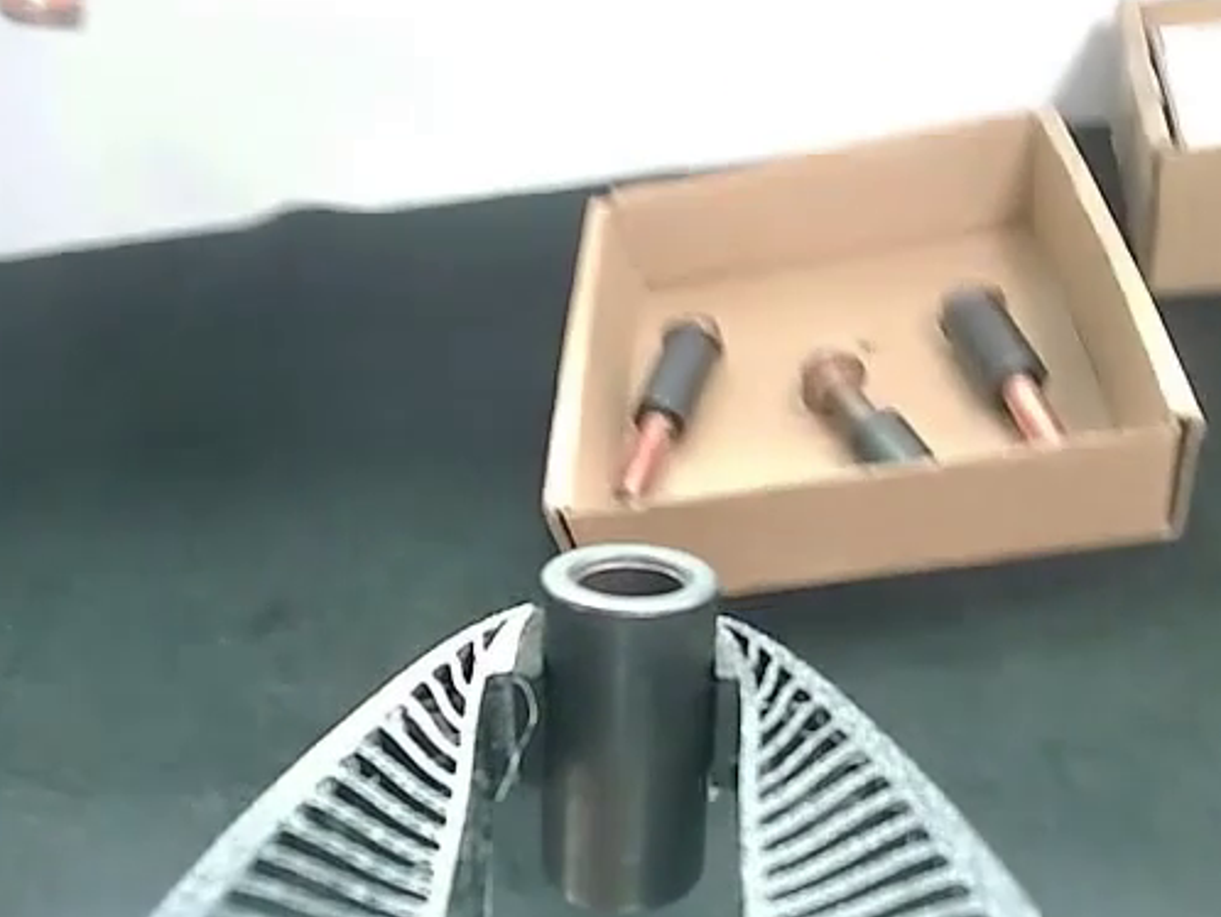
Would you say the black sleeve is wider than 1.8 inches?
no

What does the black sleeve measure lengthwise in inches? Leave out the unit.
1.7

